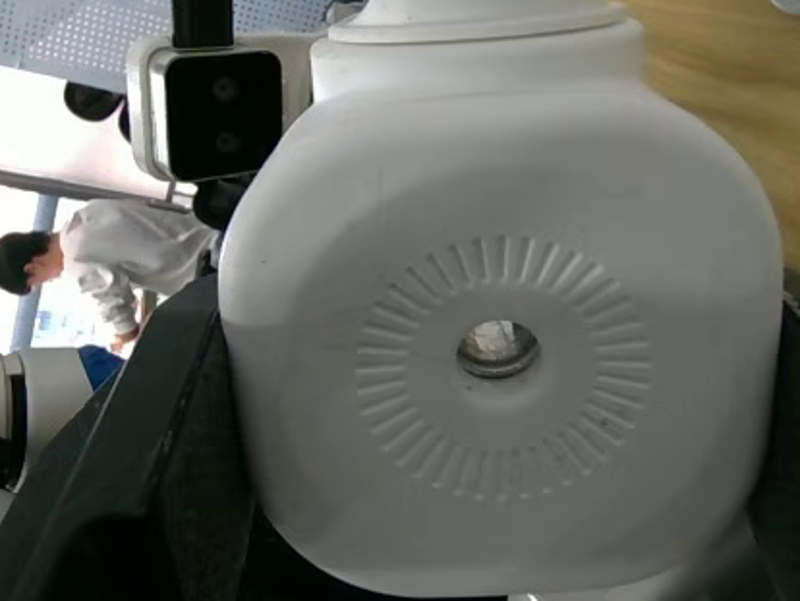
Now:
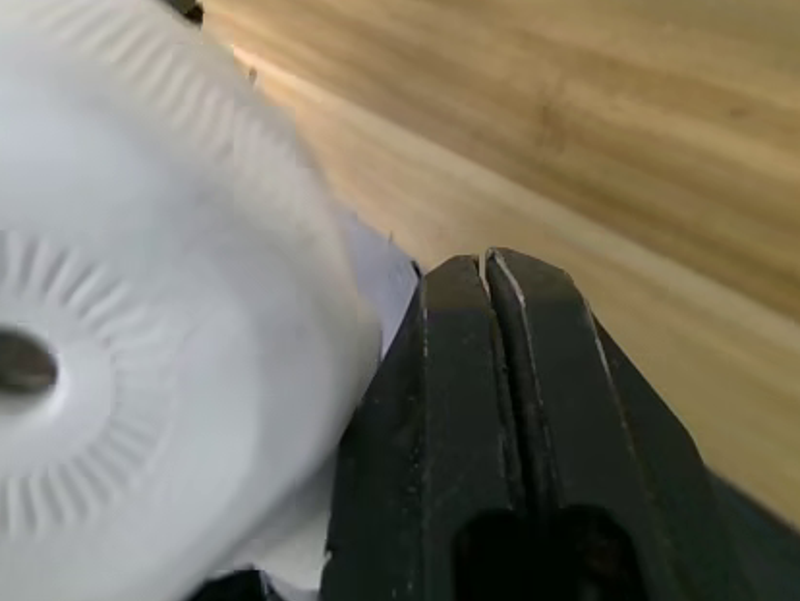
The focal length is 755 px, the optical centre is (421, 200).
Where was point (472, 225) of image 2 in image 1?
hidden
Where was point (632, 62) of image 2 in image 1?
out of view
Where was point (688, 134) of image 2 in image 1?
out of view
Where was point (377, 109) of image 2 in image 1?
hidden
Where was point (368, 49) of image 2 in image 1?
hidden
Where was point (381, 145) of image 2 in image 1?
hidden
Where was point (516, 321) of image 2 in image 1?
on the gripper
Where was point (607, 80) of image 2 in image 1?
out of view
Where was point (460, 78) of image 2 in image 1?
hidden
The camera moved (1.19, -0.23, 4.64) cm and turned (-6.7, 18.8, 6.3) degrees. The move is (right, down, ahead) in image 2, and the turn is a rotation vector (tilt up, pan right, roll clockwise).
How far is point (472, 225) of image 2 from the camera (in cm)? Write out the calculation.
Match in image 1: hidden, so can't triangulate
Estimated depth: about 31.8 cm
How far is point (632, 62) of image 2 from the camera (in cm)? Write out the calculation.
Match in image 1: out of view, so can't triangulate
Estimated depth: about 25.9 cm
